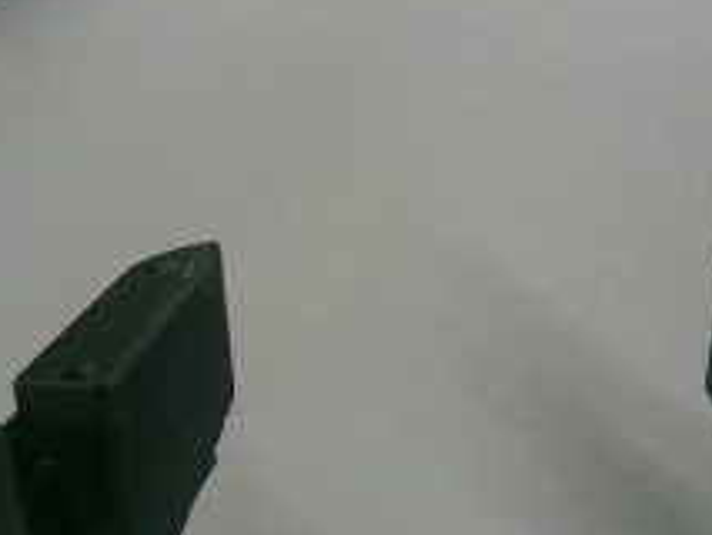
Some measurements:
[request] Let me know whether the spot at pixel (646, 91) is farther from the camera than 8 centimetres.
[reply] Yes
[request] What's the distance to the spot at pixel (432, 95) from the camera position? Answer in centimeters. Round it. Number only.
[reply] 22
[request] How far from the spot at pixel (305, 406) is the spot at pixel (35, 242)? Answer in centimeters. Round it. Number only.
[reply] 13
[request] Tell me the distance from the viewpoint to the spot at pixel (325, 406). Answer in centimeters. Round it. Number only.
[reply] 17
